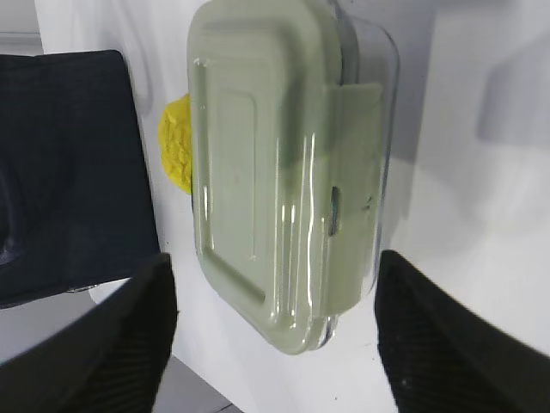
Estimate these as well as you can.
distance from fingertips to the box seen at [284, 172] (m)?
0.044
